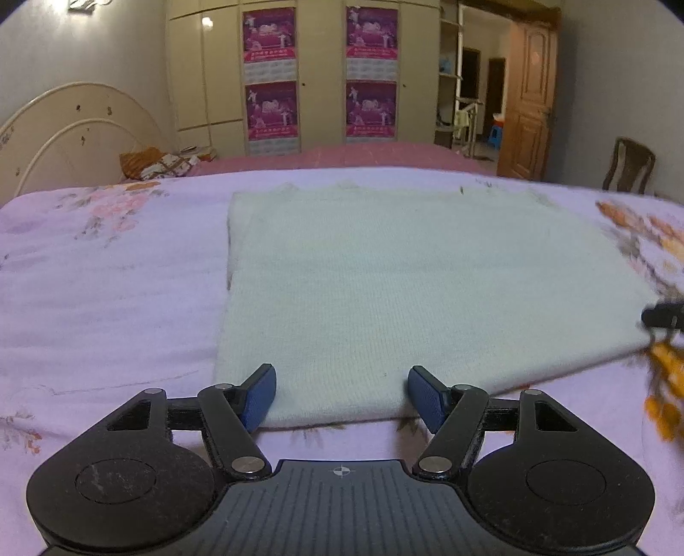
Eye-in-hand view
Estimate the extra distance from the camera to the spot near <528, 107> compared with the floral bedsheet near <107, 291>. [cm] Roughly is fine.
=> 215 centimetres.
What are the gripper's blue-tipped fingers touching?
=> They are at the near edge of a pale, whitish cloth spread out on the bed.
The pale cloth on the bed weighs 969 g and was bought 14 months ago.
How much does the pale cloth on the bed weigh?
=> The pale cloth weighs 969 g.
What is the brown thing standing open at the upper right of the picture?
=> It is a wooden door.
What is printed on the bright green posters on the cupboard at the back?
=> The posters on the cupboard are not green; they are pink and purple.
